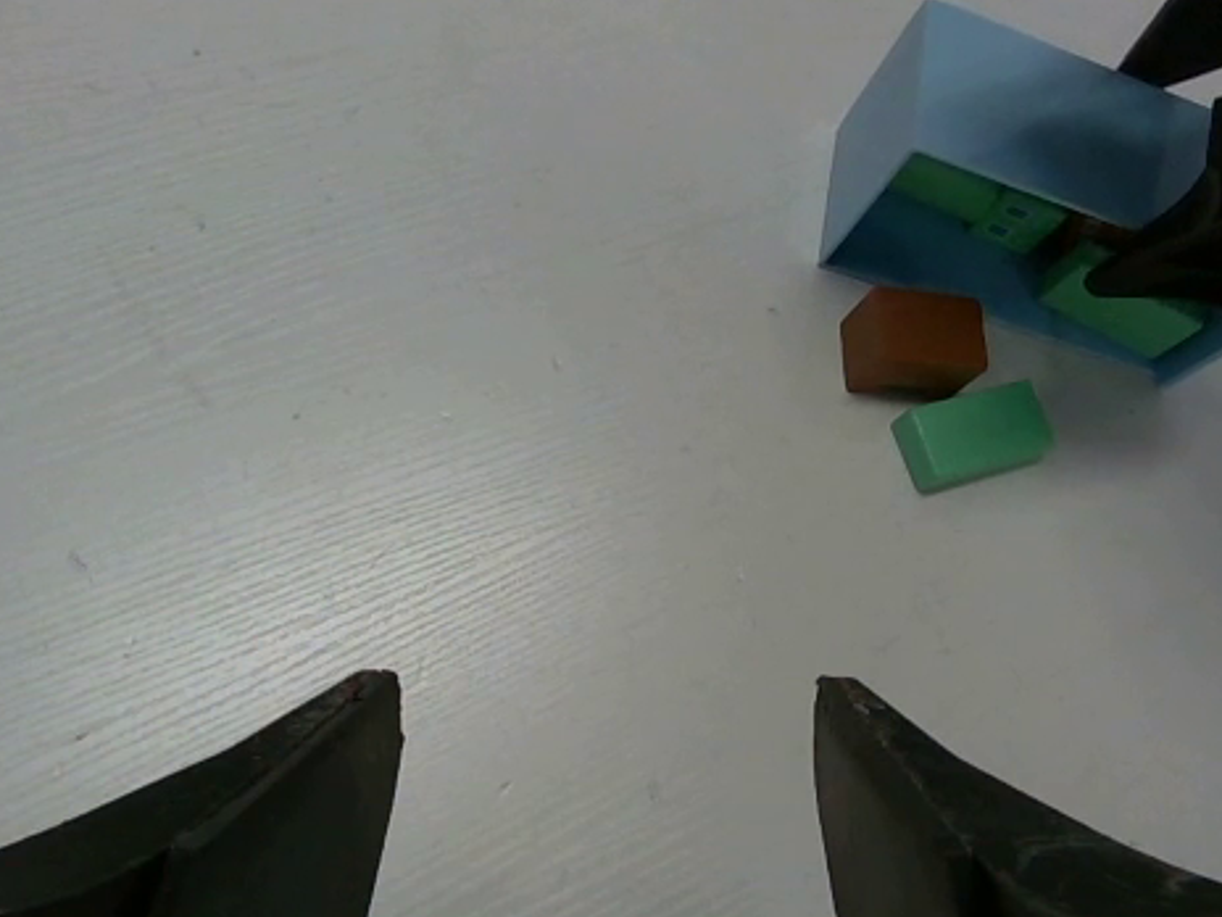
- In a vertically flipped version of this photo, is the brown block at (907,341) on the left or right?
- Right.
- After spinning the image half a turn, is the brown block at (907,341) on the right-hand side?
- No.
